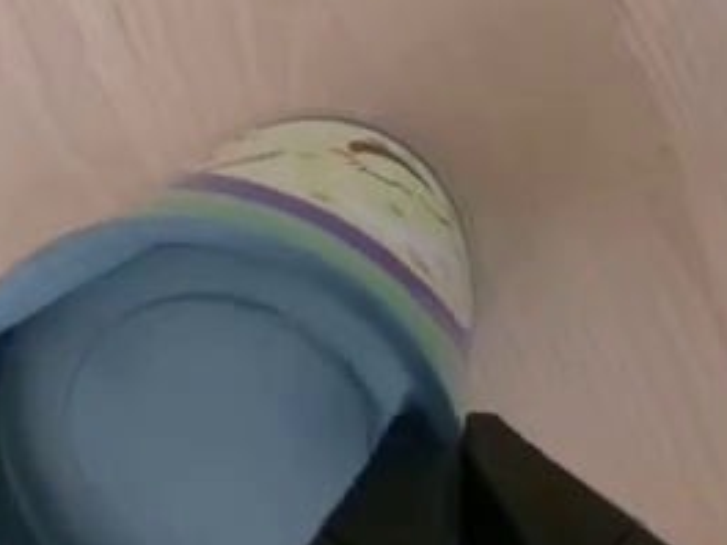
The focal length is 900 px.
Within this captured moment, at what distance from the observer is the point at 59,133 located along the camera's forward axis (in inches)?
7.17

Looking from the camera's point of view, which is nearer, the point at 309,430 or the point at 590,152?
the point at 309,430

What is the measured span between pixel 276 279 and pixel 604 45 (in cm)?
9.4

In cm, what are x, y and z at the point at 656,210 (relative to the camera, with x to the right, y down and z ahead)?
(5.7, -1.2, 17.2)

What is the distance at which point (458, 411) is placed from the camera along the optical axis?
9.9 cm

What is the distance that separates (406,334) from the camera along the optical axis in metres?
0.098

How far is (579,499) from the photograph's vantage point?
7.9 cm

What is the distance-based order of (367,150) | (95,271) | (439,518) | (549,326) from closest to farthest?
(439,518) < (95,271) < (367,150) < (549,326)

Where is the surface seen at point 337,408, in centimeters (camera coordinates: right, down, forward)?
(-0.3, 1.6, 10.5)

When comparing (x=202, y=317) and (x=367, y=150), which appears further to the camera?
(x=367, y=150)

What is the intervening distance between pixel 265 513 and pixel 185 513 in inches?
0.41

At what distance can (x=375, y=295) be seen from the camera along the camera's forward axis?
0.098 meters

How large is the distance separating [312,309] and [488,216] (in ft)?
0.273

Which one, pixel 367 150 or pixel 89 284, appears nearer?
pixel 89 284

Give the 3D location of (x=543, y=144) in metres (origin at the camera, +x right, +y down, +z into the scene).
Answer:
(0.034, -0.024, 0.171)

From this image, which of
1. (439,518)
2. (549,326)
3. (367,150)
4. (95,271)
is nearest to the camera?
(439,518)

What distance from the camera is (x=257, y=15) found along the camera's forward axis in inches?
6.70

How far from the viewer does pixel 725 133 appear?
0.547 ft

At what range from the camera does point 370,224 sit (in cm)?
11.8

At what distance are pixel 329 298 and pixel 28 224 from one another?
0.113 m

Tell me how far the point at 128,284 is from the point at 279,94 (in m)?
0.081

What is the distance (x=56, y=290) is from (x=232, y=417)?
2.5 centimetres

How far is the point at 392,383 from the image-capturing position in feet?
0.329
